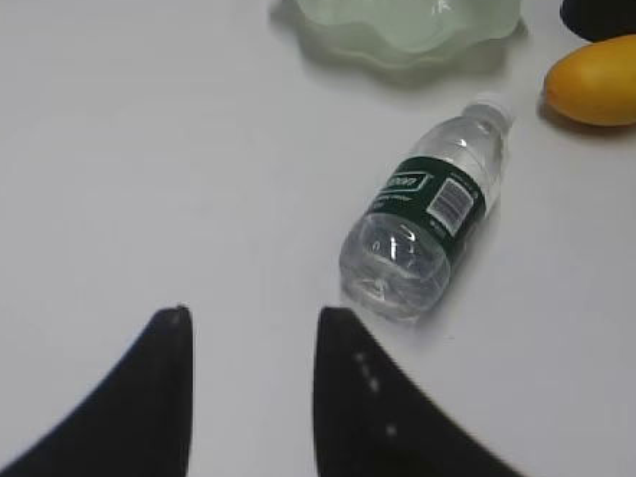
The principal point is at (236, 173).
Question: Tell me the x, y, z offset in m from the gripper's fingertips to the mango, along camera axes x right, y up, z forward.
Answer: [0.252, 0.096, 0.356]

